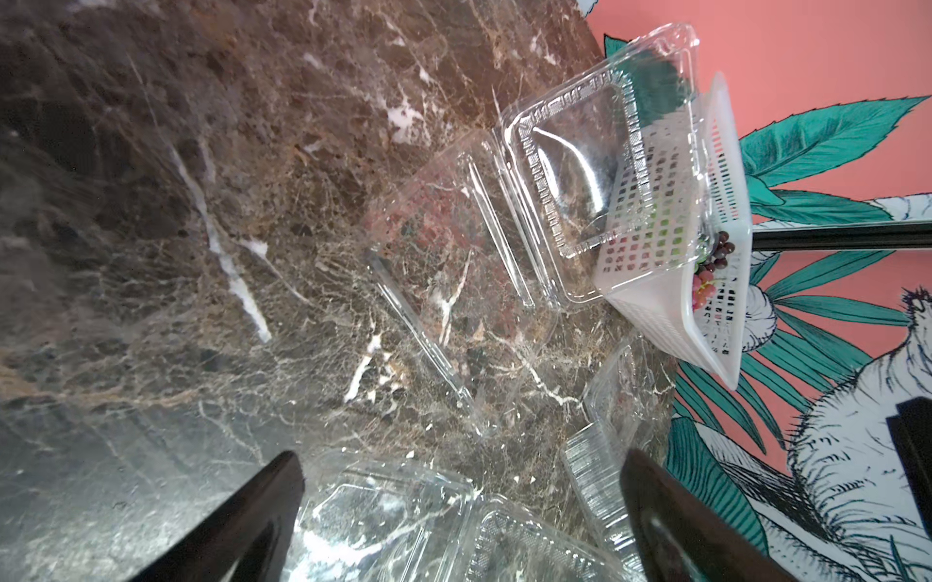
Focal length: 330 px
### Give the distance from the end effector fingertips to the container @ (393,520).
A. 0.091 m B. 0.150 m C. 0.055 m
B.

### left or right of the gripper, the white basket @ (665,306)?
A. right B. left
A.

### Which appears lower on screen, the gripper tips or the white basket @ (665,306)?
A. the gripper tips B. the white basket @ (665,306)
A.

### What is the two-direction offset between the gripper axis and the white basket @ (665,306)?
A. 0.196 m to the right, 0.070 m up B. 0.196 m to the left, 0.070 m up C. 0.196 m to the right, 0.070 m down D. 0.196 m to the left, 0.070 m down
C.

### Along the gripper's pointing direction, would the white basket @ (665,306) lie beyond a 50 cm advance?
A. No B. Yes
A.

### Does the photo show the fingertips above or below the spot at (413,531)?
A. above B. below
A.

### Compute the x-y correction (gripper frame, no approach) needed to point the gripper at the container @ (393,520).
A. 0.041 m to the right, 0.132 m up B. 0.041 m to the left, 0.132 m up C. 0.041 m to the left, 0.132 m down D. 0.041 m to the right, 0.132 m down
C.

